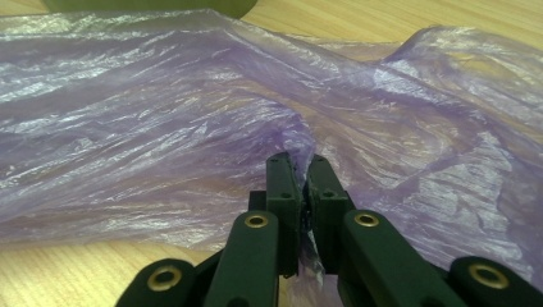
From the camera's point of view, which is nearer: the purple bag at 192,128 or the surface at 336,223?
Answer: The surface at 336,223.
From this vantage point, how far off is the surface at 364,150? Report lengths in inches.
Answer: 5.9 in.
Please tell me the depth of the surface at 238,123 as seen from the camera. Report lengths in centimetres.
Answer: 15.1 cm.
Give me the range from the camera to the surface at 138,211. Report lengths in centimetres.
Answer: 12.3 cm.
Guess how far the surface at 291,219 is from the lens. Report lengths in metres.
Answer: 0.077 m.
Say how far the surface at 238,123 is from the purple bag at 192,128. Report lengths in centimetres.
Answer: 2.5 cm.
